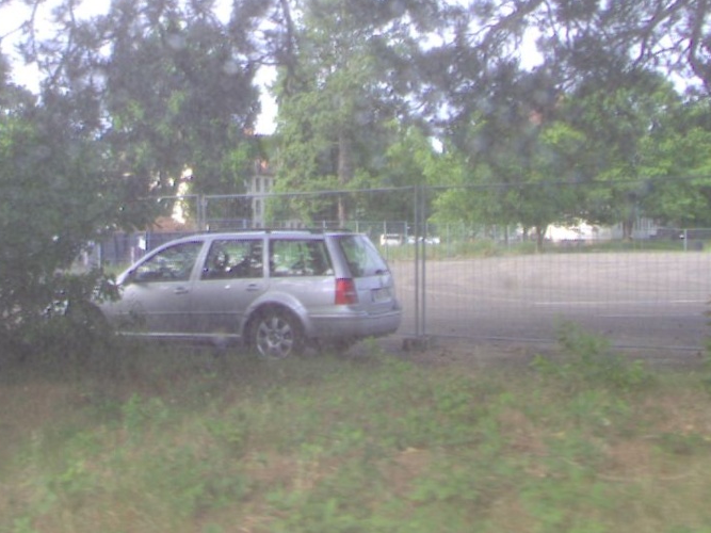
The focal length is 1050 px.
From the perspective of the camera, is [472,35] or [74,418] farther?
[472,35]

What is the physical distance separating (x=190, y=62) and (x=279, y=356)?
3174 mm

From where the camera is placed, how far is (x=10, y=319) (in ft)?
29.1

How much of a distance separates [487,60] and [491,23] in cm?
142

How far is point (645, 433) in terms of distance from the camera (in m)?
6.48

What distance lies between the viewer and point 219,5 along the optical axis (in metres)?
8.44

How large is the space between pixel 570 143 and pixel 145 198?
5210 millimetres

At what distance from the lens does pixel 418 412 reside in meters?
6.59

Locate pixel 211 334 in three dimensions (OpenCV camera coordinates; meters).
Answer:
(-1.62, 0.73, 11.57)

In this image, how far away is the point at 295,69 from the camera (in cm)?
987

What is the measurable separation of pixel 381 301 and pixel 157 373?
11.3ft

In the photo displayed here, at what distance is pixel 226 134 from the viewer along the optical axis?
10.2m

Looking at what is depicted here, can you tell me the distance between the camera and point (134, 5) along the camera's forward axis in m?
8.12

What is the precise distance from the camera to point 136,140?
8569mm

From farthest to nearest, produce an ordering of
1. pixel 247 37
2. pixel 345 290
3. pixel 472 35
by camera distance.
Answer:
pixel 472 35 > pixel 345 290 > pixel 247 37

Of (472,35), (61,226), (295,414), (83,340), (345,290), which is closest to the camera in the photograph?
(295,414)

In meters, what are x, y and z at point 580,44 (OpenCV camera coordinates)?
(2.61, -2.55, 12.97)

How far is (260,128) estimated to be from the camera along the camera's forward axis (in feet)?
35.3

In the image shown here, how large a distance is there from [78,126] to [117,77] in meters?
0.52

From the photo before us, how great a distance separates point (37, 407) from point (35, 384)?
874mm

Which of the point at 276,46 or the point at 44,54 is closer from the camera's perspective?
the point at 44,54

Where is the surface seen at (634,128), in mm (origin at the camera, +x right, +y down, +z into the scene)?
(3320, -1618, 13414)

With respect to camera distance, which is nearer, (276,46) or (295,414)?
(295,414)
